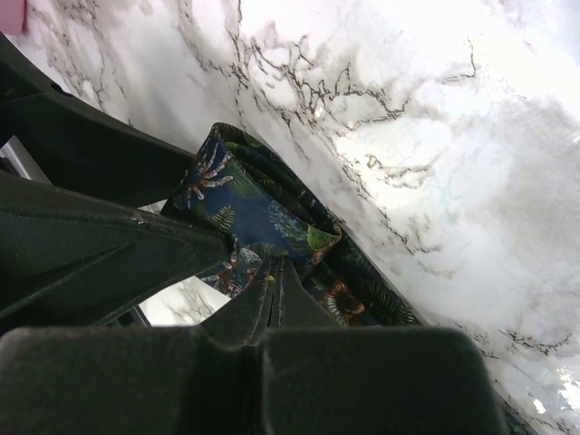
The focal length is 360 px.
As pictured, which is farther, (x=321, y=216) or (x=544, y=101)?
(x=321, y=216)

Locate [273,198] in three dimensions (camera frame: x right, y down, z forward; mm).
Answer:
(-8, -9, 146)

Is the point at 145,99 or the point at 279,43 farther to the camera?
the point at 145,99

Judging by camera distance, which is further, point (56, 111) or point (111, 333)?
point (56, 111)

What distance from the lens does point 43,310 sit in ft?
0.412

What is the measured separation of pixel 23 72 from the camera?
0.481 ft

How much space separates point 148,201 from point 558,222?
0.587 ft

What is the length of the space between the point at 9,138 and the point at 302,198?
13.1 centimetres

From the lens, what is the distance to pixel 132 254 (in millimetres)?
127

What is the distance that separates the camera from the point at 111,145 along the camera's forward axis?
0.542ft

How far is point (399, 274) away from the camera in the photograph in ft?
0.497

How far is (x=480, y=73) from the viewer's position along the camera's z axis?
0.397 feet

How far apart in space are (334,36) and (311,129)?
0.126 feet

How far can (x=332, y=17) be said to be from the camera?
144mm

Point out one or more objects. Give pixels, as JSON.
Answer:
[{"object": "tie", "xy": [263, 213]}]

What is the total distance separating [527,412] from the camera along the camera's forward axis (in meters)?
0.136

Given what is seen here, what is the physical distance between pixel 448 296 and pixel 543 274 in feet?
0.111

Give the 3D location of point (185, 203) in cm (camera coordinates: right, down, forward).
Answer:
(-4.4, -0.7, 14.6)
